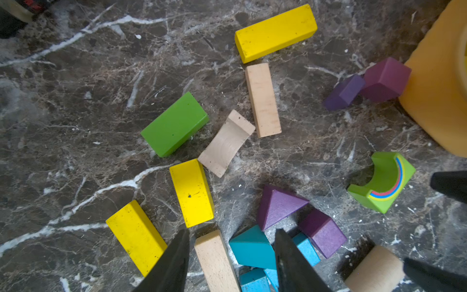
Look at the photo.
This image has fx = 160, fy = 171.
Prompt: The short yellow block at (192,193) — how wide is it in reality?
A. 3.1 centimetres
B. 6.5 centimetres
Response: A

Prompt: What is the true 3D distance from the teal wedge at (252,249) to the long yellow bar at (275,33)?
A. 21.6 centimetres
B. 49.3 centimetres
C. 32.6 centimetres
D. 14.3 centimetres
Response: A

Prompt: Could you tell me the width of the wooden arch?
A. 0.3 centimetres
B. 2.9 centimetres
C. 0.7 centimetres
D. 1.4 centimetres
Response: B

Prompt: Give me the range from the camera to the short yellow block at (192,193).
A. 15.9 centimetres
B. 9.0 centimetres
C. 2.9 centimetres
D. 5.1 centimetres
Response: A

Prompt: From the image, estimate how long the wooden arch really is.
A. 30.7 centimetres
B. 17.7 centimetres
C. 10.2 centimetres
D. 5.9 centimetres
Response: D

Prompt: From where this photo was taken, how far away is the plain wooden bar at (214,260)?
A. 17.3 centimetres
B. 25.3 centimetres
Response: A

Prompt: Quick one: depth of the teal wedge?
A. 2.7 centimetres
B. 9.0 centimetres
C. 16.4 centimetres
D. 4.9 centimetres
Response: C

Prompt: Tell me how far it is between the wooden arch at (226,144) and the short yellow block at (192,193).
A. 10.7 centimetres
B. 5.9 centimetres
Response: B

